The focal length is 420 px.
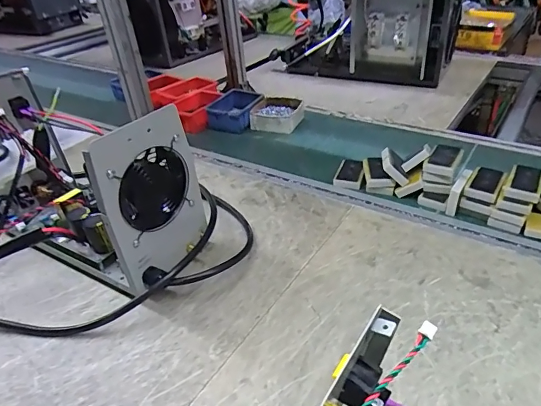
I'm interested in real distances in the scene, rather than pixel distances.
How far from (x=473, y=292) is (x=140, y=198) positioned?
1.528ft

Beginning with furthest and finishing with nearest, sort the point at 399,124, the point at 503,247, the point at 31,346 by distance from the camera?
the point at 399,124
the point at 503,247
the point at 31,346

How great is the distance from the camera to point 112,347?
0.55 meters

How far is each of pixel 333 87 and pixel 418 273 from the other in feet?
2.60

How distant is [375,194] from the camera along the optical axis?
776 millimetres

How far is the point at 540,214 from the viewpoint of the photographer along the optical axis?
0.65 meters

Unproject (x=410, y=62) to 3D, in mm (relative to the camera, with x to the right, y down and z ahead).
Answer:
(405, -405, 1219)

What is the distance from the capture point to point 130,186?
544 mm

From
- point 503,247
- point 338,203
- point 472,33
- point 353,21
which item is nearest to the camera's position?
point 503,247

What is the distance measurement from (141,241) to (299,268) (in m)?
0.23

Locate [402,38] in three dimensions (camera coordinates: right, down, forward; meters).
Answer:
(0.371, -0.459, 1.186)

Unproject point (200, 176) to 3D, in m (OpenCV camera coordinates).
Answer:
(-0.140, -0.052, 0.875)

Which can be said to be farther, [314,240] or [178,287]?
[314,240]

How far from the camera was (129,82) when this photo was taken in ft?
3.24

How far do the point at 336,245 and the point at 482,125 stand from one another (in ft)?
3.73

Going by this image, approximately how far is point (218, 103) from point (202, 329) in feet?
2.21

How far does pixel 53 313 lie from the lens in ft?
1.97

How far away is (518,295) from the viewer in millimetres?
547

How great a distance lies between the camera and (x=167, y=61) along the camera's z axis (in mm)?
1436

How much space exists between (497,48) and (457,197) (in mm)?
934

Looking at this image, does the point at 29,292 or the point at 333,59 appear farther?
the point at 333,59

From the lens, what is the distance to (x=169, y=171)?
58.6cm

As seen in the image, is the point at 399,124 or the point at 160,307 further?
the point at 399,124
